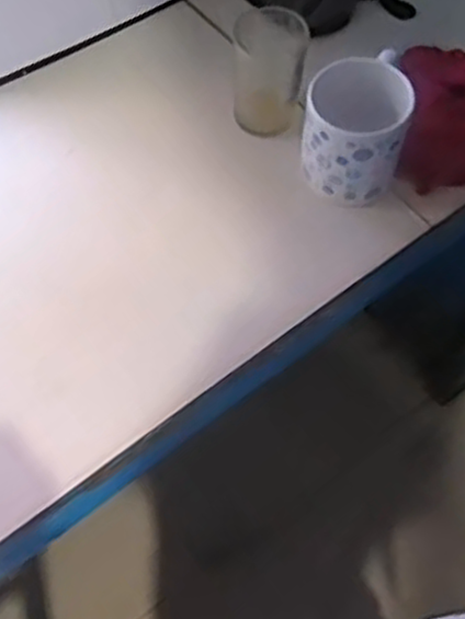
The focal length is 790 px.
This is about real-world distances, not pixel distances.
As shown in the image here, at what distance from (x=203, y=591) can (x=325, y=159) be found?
0.985m

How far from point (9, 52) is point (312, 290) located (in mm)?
356

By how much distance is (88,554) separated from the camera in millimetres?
1369

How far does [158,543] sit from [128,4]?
94.1cm

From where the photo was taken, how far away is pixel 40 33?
2.354ft

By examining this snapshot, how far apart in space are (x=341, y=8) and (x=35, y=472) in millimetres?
518

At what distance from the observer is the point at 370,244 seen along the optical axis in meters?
0.686

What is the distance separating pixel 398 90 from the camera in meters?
0.629

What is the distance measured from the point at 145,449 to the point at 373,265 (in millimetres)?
244

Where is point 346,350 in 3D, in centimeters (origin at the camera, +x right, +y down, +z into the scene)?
(21.5, 7.3, 157.3)

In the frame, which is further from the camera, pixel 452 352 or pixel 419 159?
pixel 452 352

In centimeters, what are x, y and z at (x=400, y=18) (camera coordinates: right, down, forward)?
(16.7, -29.1, 78.4)

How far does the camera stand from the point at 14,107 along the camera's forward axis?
2.408ft

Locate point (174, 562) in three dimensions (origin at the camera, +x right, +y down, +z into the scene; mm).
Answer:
(-102, 429, 1405)

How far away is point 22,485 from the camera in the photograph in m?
0.594

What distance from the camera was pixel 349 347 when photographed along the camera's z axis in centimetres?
157.1

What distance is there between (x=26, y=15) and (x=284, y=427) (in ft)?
3.447

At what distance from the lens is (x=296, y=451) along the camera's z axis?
5.193ft

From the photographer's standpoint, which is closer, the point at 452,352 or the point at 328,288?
the point at 328,288

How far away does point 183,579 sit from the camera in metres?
1.399

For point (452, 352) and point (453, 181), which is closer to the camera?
point (453, 181)
